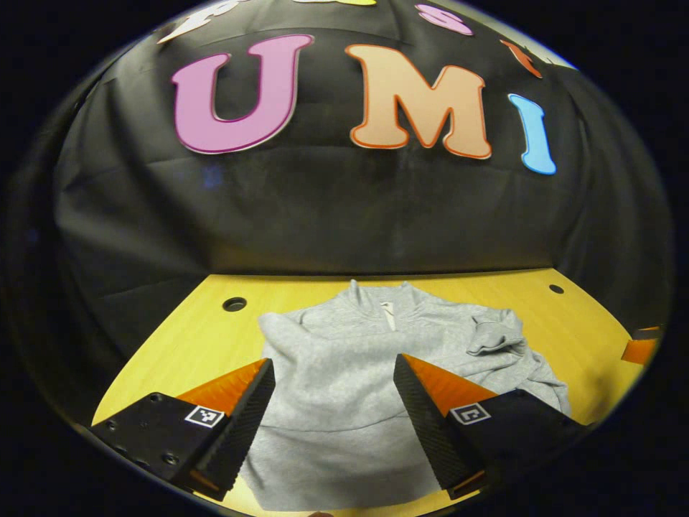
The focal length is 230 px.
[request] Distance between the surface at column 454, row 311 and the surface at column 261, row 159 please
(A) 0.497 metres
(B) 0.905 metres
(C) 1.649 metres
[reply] A
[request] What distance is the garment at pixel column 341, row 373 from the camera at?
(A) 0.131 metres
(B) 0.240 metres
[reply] B
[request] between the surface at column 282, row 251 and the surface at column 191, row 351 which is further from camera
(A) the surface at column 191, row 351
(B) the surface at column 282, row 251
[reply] B
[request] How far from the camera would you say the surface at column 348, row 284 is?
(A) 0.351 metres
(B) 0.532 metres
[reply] B
